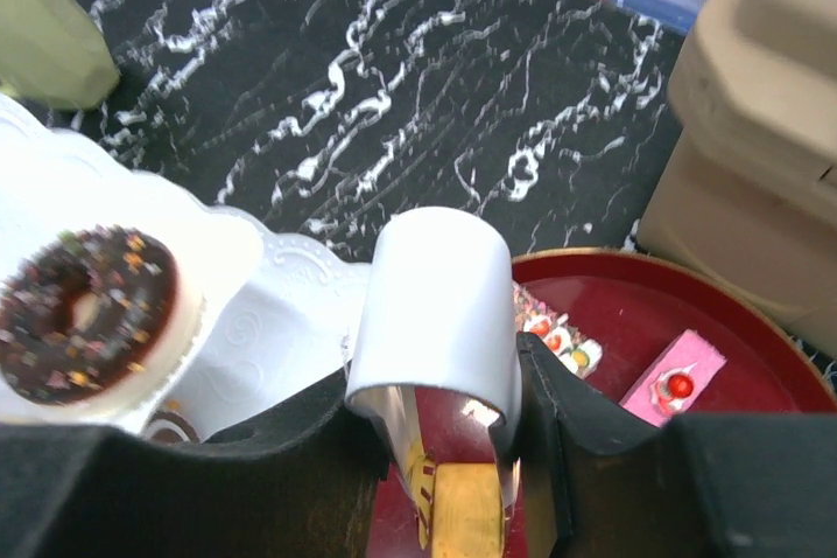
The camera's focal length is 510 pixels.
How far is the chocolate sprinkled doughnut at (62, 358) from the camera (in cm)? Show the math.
Real size ≈ 6.3 cm
Edge pixels: (36, 402), (124, 228)
Size in pixels = √((124 − 36)² + (402 − 228)²) = 195 px
Distance from the camera = focal length × real size / size in pixels = 510 × 6.3 / 195 = 16.5 cm
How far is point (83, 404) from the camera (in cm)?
16.4
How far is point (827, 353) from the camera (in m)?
0.305
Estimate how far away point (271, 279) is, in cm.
34.1
